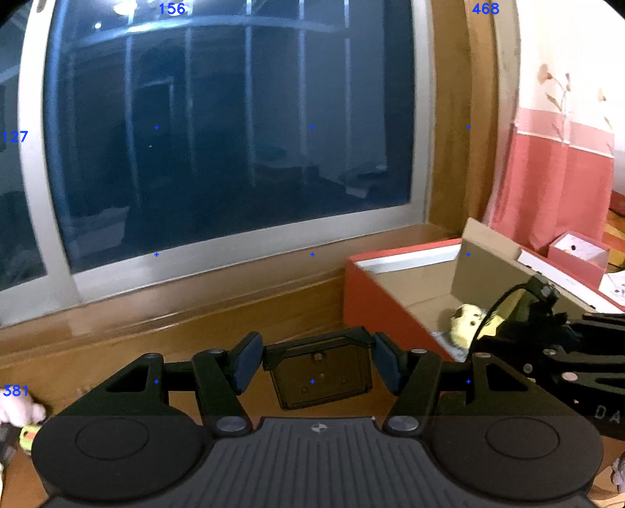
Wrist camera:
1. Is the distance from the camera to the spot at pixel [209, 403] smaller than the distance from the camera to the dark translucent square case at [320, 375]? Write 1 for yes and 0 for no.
1
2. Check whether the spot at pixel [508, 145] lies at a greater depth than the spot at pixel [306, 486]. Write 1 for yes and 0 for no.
1
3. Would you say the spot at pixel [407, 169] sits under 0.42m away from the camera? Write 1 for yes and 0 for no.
0
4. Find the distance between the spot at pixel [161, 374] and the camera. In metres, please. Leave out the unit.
0.080
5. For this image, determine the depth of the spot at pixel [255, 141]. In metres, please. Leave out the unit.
0.407
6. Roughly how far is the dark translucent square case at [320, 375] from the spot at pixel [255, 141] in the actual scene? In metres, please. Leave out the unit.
0.376
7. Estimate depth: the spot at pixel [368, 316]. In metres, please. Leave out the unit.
0.378
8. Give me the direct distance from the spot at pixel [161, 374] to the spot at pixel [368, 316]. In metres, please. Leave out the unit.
0.321
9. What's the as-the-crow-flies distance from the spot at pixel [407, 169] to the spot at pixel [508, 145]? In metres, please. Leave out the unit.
0.221
